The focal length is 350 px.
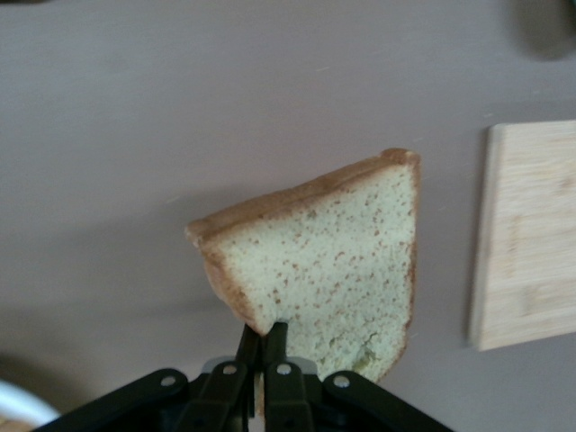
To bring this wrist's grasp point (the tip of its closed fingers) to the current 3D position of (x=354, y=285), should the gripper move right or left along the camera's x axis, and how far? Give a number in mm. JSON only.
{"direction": "right", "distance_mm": 45}

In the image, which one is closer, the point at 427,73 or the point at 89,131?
the point at 89,131

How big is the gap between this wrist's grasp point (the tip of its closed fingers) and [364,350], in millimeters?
71

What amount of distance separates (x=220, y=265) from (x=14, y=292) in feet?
0.725

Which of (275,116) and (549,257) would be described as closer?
(275,116)

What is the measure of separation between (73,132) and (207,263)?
0.173 m

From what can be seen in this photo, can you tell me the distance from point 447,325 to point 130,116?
1.196 ft

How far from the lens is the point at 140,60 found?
0.250 meters

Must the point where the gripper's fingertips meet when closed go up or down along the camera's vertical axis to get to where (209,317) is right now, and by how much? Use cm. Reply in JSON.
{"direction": "down", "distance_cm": 2.9}

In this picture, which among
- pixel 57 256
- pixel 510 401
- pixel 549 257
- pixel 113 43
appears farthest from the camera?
pixel 510 401

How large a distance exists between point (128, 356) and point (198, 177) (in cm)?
17.0

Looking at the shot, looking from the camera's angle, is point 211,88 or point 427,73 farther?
point 427,73

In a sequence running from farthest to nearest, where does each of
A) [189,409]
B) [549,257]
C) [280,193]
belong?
[549,257]
[280,193]
[189,409]

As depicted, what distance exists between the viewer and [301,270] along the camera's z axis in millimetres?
169

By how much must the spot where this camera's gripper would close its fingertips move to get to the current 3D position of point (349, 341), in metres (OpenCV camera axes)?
(0.044, 0.010, 0.033)

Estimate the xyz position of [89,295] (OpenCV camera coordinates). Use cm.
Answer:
(-16.4, 6.4, 28.2)

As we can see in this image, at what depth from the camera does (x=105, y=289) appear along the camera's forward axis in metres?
0.284

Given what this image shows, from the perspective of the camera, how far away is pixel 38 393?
29.2 cm

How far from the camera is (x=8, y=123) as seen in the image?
0.792 ft

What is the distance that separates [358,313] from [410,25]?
0.241 meters

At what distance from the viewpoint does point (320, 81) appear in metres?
0.282

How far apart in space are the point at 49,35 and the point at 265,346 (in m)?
0.252

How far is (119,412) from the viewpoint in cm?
9.5

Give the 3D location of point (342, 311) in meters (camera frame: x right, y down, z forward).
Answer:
(0.028, 0.051, 0.188)

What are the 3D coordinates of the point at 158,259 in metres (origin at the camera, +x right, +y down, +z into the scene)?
(-0.109, 0.035, 0.288)

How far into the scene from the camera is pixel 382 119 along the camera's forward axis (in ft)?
0.989

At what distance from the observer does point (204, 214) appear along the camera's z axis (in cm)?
28.7
